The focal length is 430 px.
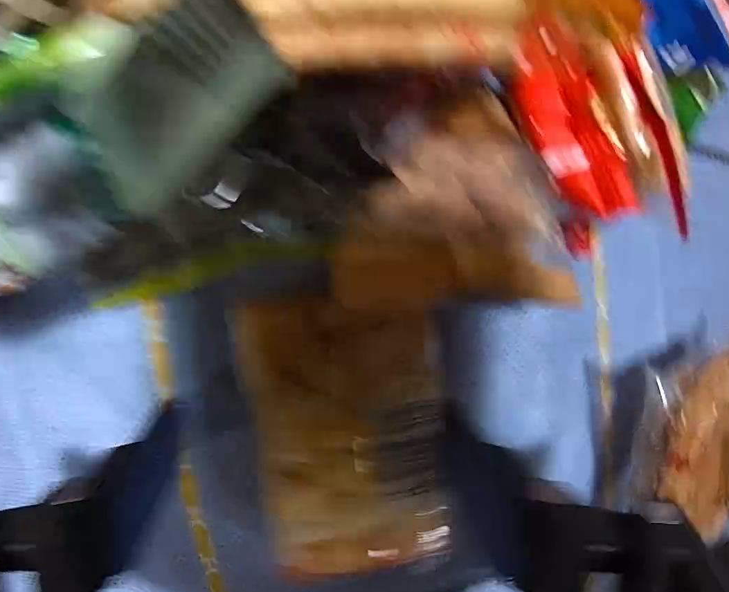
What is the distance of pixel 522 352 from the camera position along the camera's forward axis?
0.437 ft

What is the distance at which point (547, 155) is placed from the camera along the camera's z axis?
0.261 ft

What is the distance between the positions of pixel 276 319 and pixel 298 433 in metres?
0.027

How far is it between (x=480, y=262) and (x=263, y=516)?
0.096m

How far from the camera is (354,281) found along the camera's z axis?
7.8cm

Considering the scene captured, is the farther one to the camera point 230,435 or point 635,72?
point 230,435

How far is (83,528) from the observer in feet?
0.189

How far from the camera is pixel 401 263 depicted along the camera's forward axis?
8.0 centimetres

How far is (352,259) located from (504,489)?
0.058m

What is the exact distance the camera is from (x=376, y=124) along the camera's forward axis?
7.4 cm

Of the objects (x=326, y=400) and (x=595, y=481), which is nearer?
(x=326, y=400)

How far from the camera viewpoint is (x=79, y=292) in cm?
10.2

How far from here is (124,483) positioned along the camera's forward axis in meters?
0.074

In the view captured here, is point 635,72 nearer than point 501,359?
Yes

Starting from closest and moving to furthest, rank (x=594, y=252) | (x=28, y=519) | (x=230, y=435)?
1. (x=28, y=519)
2. (x=230, y=435)
3. (x=594, y=252)

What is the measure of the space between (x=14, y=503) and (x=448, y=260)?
0.154 meters

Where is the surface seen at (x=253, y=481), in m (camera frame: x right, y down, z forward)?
(-0.032, 0.055, 0.114)

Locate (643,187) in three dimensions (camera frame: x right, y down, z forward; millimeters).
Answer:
(63, -24, 78)

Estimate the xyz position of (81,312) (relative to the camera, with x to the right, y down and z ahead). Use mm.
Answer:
(-80, 5, 102)

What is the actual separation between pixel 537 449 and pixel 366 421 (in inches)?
3.05

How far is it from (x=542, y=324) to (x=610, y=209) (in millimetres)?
63

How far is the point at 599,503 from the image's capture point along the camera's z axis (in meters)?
0.145

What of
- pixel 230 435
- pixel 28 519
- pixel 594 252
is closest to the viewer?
pixel 28 519
